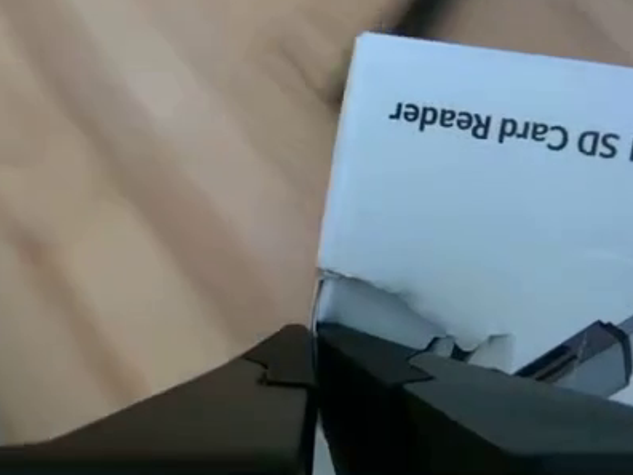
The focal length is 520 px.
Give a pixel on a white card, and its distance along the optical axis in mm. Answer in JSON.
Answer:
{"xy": [542, 184], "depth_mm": 99}

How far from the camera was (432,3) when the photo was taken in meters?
0.16

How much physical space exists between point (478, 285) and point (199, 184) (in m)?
0.11

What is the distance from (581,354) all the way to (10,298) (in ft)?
0.62

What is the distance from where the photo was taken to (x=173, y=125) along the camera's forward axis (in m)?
0.18

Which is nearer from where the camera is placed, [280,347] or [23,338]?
[280,347]

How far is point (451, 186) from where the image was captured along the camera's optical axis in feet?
0.33

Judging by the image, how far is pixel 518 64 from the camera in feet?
0.33

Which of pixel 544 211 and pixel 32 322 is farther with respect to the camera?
pixel 32 322

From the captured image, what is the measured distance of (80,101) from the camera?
18.4 centimetres

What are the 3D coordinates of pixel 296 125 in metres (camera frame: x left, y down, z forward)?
(0.007, -0.036, 0.169)

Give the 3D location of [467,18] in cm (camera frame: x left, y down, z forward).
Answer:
(-4.4, -6.4, 15.8)

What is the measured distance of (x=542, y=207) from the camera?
0.325 ft

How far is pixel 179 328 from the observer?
6.89 inches

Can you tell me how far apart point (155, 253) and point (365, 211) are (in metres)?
0.10

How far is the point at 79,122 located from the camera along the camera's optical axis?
18.4 cm

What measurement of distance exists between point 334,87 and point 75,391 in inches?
5.60
